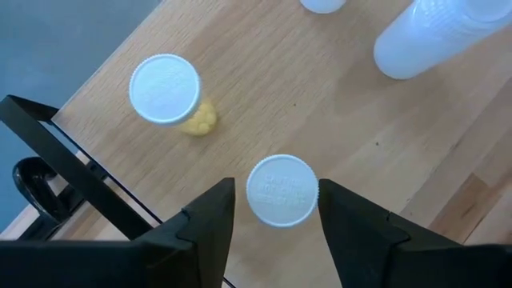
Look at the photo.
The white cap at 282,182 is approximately 0.026 m in width.
